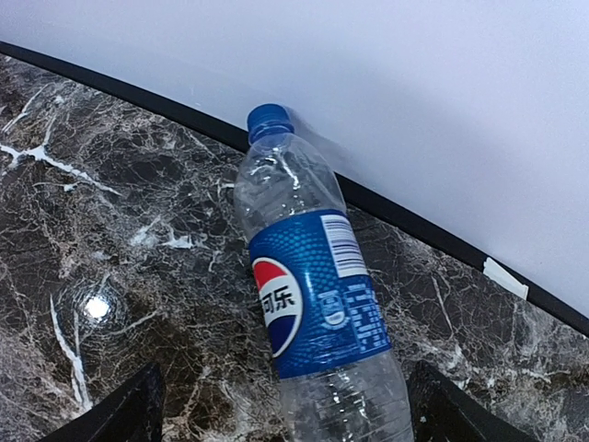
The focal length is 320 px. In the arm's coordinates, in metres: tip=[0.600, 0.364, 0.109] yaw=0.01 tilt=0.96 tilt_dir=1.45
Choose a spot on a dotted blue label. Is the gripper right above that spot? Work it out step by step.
Dotted blue label: at (322, 313)
Going straight down, the gripper lands at: (259, 381)
Gap right in the picture ~ 0.021 m
Gap up in the picture ~ 0.030 m
Picture right, in the arm's axes = (cos(yaw), sin(yaw)) = (cos(0.01), sin(0.01)) = (1.000, 0.010)
Picture up, in the arm's axes = (-sin(yaw), cos(yaw)) = (-0.010, 1.000)
Move = gap right * picture right + gap up * picture up = 0.021 * (1.000, 0.010) + 0.030 * (-0.010, 1.000) = (0.021, 0.030) m
New position = tip + move = (0.600, 0.364) + (0.021, 0.030) = (0.621, 0.394) m
Length of the move = sqrt(0.021**2 + 0.030**2) = 0.037 m
Lined up (within 0.02 m)? 0.037 >= 0.02, so no
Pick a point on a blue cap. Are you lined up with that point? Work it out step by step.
Blue cap: at (269, 119)
Going straight down, the gripper lands at: (259, 381)
Gap right in the picture ~ -0.004 m
Gap up in the picture ~ 0.157 m
Picture right, in the arm's axes = (cos(yaw), sin(yaw)) = (cos(0.01), sin(0.01)) = (1.000, 0.010)
Picture up, in the arm's axes = (-sin(yaw), cos(yaw)) = (-0.010, 1.000)
Move = gap right * picture right + gap up * picture up = -0.004 * (1.000, 0.010) + 0.157 * (-0.010, 1.000) = (-0.006, 0.157) m
New position = tip + move = (0.600, 0.364) + (-0.006, 0.157) = (0.594, 0.521) m
Length of the move = sqrt((-0.006)**2 + 0.157**2) = 0.157 m
Lined up (within 0.02 m)? 0.157 >= 0.02, so no
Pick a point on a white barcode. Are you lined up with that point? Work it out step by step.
White barcode: at (346, 253)
Going straight down, the gripper lands at: (259, 381)
Gap right in the picture ~ 0.035 m
Gap up in the picture ~ 0.060 m
Picture right, in the arm's axes = (cos(yaw), sin(yaw)) = (cos(0.01), sin(0.01)) = (1.000, 0.010)
Picture up, in the arm's axes = (-sin(yaw), cos(yaw)) = (-0.010, 1.000)
Move = gap right * picture right + gap up * picture up = 0.035 * (1.000, 0.010) + 0.060 * (-0.010, 1.000) = (0.034, 0.060) m
New position = tip + move = (0.600, 0.364) + (0.034, 0.060) = (0.634, 0.424) m
Length of the move = sqrt(0.034**2 + 0.060**2) = 0.069 m
Lined up (within 0.02 m)? 0.069 >= 0.02, so no
